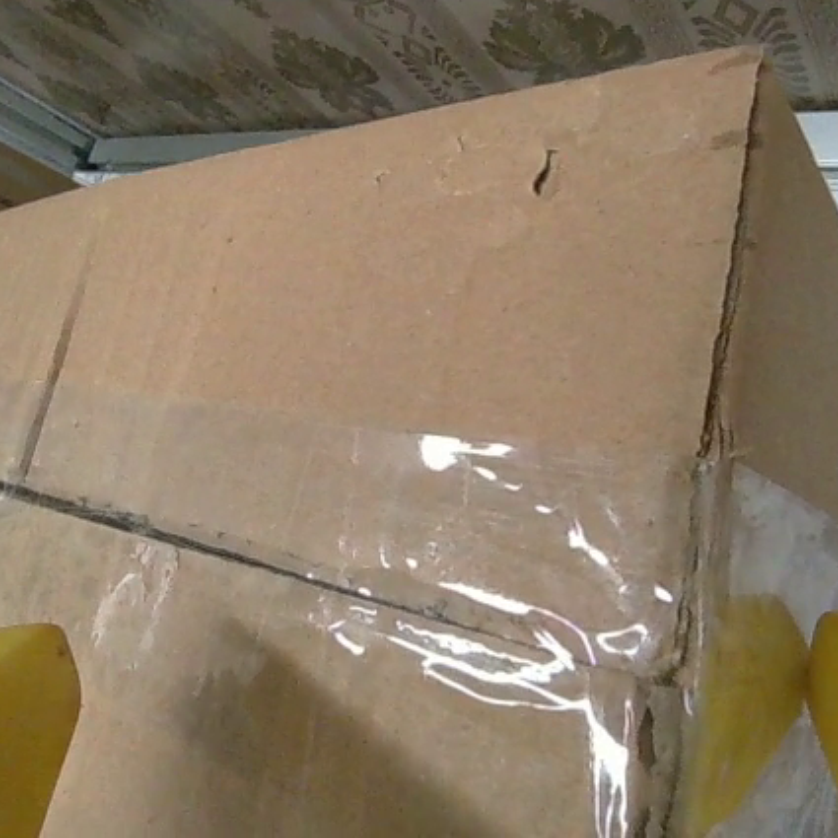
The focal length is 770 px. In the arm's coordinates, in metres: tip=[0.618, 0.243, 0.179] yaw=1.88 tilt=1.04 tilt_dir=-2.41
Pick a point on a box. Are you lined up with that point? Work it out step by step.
Box: pixel (401, 448)
Where the gripper would land if it went straight down: (441, 657)
Error right in the image ~ 0.003 m
Error up in the image ~ 0.022 m
Image right, in the arm's axes = (cos(yaw), sin(yaw)) = (cos(1.88), sin(1.88)) = (-0.304, 0.953)
Image up, in the arm's axes = (-sin(yaw), cos(yaw)) = (-0.953, -0.304)
Move = error right * image right + error up * image up = 0.003 * (-0.304, 0.953) + 0.022 * (-0.953, -0.304) = (-0.022, -0.004) m
New position = tip + move = (0.618, 0.243) + (-0.022, -0.004) = (0.596, 0.239) m
Distance to move = sqrt((-0.022)**2 + (-0.004)**2) = 0.022 m
Lined up (within 0.02 m)? 0.022 >= 0.02, so no
